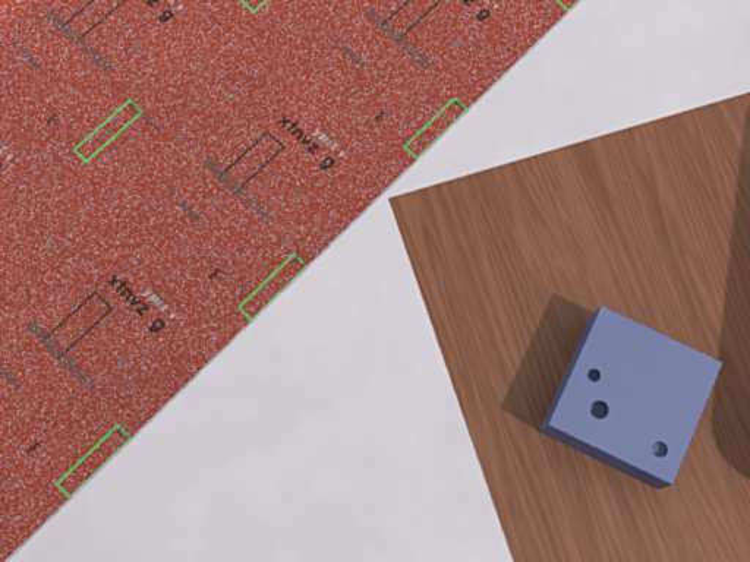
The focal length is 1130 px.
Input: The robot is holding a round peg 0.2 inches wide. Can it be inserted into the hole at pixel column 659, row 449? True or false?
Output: true
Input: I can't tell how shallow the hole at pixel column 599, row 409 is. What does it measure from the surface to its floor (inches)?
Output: 0.3
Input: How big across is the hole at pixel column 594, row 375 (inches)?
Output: 0.3
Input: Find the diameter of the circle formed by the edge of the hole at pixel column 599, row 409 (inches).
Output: 0.4
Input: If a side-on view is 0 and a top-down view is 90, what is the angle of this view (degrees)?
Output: 74
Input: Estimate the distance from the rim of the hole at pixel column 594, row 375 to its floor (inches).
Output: 0.3
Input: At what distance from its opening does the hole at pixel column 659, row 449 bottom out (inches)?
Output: 0.2
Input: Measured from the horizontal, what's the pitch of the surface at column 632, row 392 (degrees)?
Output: 0
